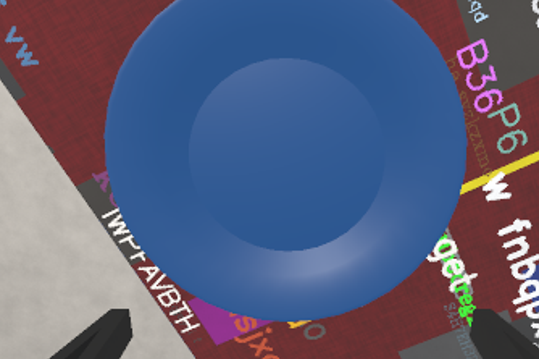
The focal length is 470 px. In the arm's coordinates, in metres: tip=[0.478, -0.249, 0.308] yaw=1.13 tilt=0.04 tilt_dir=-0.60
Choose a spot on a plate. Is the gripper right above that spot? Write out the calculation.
Plate: at (286, 143)
Spot straight below the gripper: (304, 124)
Offset right in the image ≈ -0.013 m
Offset up in the image ≈ -0.013 m
Image right, in the arm's axes = (cos(yaw), sin(yaw)) = (cos(1.13), sin(1.13)) = (0.427, 0.904)
Image up, in the arm's axes = (-sin(yaw), cos(yaw)) = (-0.904, 0.427)
Move = offset right · image right + offset up · image up = -0.013 · (0.427, 0.904) + (-0.013) · (-0.904, 0.427) = (0.006, -0.017) m
New position = tip + move = (0.478, -0.249) + (0.006, -0.017) = (0.484, -0.266) m
Length of the move = √(0.006² + (-0.017)²) = 0.018 m
Lined up (within 0.02 m)? 0.018 < 0.02, so yes
